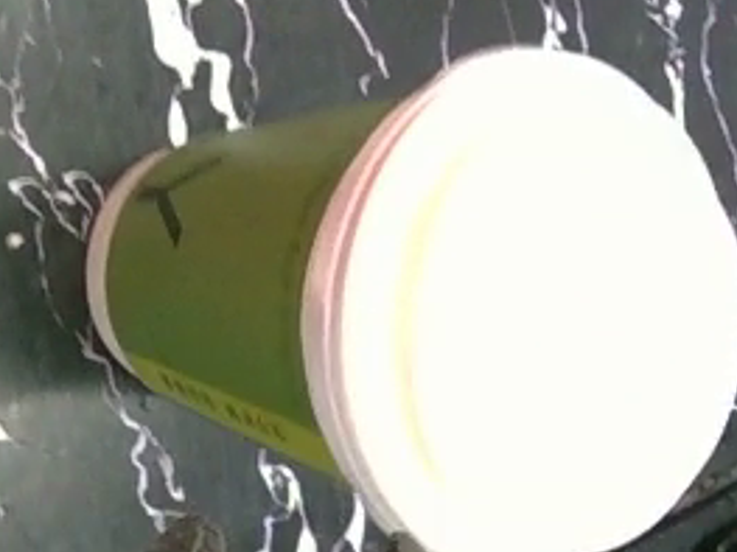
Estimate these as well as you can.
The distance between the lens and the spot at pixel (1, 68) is 0.26 metres.
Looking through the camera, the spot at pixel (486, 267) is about 0.19 metres away.
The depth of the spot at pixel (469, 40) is 0.35 metres.
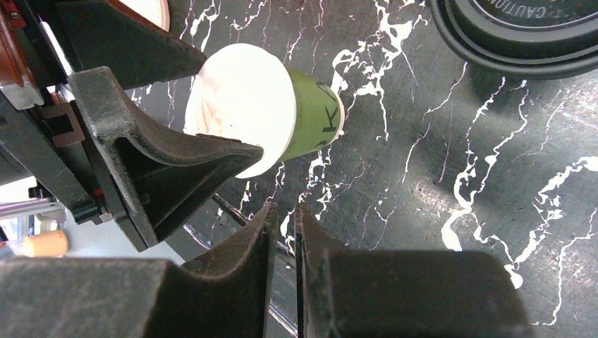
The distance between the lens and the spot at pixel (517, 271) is 0.22 metres.
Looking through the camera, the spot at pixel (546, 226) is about 0.21 metres away.
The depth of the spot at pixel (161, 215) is 0.14 metres.
